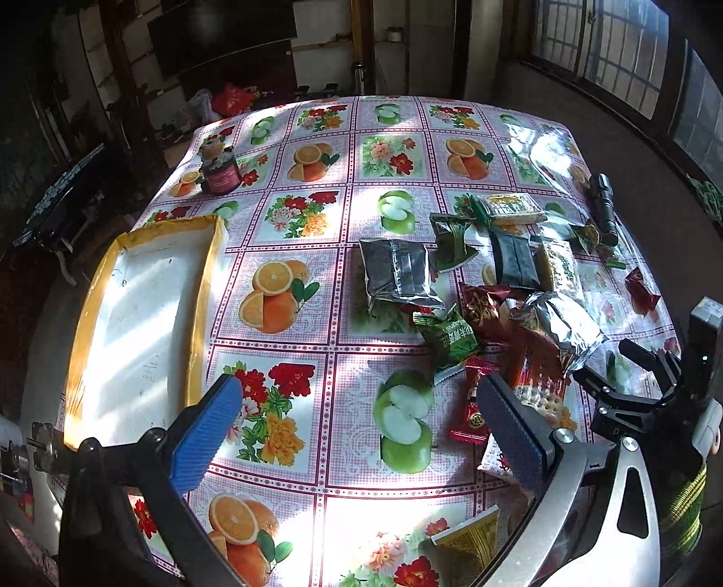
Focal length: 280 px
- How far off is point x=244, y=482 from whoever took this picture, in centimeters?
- 17.4 cm.
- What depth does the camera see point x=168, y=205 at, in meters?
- 0.380 m.
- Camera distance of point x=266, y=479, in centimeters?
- 17.6 cm.
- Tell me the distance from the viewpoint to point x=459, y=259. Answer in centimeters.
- 27.4 cm.
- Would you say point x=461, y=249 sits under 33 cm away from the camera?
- Yes.
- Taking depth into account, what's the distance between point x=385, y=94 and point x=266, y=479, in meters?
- 2.396 m.
